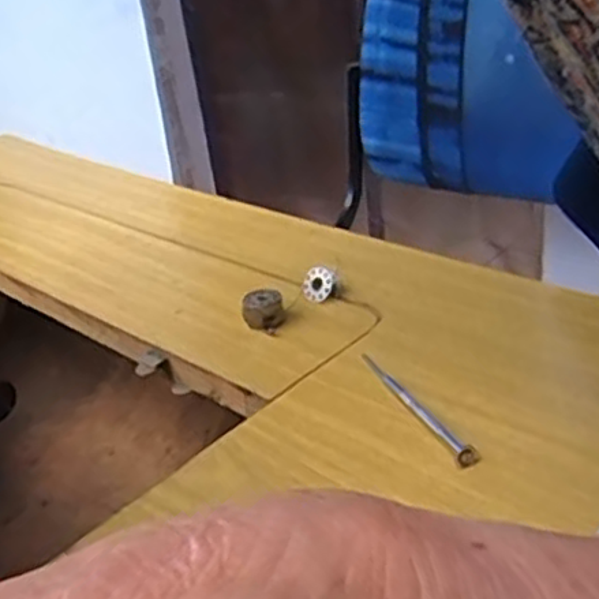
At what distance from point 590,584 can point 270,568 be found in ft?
0.201

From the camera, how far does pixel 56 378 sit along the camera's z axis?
70.2 centimetres

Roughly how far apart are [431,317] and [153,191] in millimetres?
302

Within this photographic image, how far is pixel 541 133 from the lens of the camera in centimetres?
101.0

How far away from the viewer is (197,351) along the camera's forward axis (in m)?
0.432

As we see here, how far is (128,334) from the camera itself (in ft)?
1.518

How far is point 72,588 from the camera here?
118mm

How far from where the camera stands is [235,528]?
0.429 ft

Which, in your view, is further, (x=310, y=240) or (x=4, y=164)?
(x=4, y=164)

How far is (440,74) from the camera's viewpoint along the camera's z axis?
1.026 m

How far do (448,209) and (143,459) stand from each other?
106.7cm

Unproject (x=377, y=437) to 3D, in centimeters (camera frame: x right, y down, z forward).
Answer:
(3.4, 6.0, 35.1)

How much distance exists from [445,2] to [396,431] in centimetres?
78.8

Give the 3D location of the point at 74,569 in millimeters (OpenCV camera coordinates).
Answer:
(-34, 41, 122)

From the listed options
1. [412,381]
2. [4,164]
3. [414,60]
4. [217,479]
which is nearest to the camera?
[217,479]

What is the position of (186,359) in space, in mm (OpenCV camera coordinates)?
(-60, 32, 429)

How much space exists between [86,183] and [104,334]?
0.813 ft

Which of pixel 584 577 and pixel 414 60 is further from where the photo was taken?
pixel 414 60

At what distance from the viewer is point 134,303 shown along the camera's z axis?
19.16 inches

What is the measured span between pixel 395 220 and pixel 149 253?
104.4 centimetres

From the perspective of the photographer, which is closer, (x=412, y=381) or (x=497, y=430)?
(x=497, y=430)

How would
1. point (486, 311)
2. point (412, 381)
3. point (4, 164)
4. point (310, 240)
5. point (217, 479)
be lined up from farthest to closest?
point (4, 164) > point (310, 240) > point (486, 311) > point (412, 381) > point (217, 479)

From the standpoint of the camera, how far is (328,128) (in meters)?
1.687
